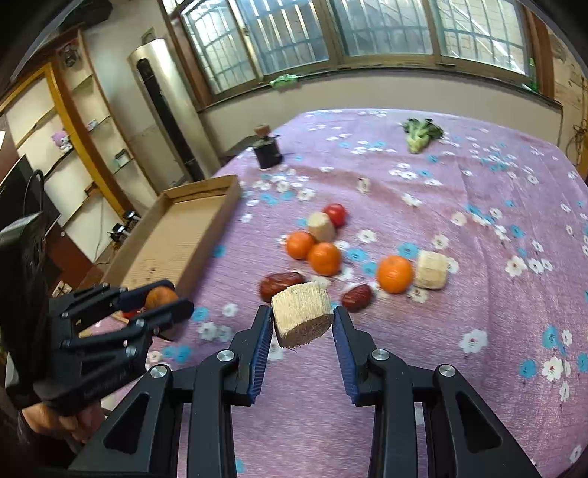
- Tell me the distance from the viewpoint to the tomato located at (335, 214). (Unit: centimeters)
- I'd estimate 27.5 cm.
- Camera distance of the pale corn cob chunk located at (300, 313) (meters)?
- 0.105 m from the camera.
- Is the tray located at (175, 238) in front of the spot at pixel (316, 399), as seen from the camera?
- no
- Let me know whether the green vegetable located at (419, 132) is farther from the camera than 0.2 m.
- yes
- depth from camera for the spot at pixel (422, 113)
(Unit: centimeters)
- It's about 52.2 cm away.
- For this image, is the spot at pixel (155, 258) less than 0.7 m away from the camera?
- yes
